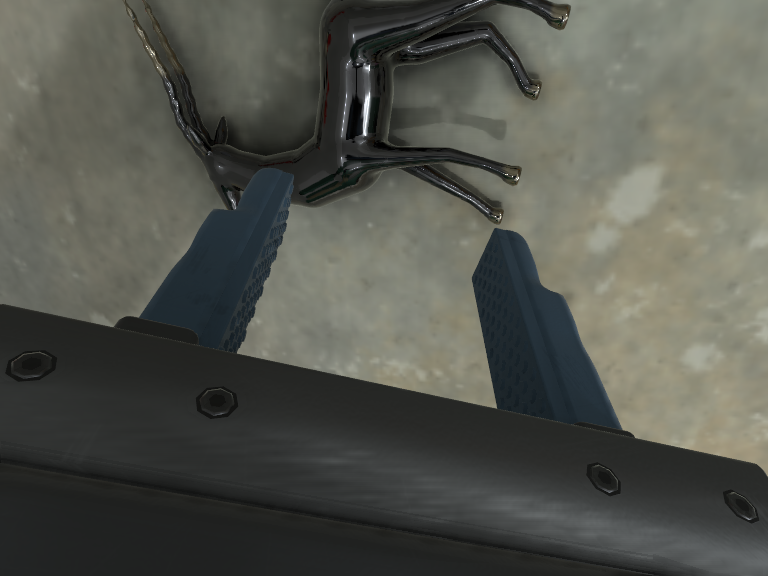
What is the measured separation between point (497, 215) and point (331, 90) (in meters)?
0.098

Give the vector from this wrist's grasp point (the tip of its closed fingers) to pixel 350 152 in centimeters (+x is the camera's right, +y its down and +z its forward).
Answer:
(-1.6, -4.2, 6.6)

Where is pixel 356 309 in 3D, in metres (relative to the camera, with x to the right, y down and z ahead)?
(-0.016, 0.013, 0.297)

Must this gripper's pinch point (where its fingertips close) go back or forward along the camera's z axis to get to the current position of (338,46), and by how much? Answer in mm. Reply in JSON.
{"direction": "forward", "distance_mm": 50}

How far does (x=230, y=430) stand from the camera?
0.056 metres

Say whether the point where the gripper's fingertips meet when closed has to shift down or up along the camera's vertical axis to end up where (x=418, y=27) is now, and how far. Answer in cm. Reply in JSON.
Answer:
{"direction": "up", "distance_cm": 8.3}

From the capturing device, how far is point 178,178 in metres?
0.284

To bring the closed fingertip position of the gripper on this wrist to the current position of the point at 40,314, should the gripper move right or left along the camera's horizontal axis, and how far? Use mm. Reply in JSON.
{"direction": "left", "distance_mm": 44}

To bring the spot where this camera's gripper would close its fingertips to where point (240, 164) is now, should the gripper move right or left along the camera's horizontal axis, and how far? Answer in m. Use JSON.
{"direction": "left", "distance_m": 0.072}

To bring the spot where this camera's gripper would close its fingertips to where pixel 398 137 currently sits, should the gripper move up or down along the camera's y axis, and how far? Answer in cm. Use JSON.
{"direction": "up", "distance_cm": 5.7}

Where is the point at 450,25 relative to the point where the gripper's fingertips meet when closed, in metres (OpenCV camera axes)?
(0.024, -0.084, 0.041)

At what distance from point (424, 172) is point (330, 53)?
0.068 metres

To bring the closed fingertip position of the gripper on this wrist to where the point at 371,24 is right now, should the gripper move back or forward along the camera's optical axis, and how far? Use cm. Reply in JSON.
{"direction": "forward", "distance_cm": 4.2}

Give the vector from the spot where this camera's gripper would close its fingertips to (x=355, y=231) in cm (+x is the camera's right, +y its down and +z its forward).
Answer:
(-1.7, -1.3, 12.3)

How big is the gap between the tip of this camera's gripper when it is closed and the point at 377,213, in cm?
11.8

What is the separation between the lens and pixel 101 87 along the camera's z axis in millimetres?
270

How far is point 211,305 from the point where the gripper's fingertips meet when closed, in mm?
74

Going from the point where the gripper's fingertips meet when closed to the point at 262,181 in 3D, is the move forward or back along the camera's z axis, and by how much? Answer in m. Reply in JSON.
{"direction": "back", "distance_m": 0.020}

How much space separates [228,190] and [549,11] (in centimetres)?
16.6

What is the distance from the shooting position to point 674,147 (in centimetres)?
22.3
